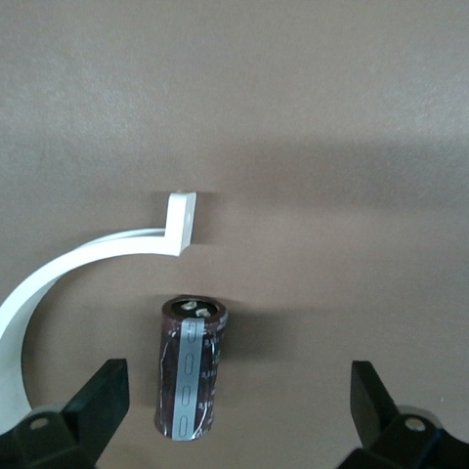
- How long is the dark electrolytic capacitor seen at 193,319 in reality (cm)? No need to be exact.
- Approximately 7 centimeters
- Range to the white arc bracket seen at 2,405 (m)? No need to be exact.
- Approximately 0.18 meters
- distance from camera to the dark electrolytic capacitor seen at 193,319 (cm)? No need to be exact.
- Approximately 16 centimeters
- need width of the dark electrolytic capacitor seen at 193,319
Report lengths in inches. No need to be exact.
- Approximately 1 inch
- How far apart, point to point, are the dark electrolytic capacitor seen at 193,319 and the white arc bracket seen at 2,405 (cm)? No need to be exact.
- Approximately 11 centimeters
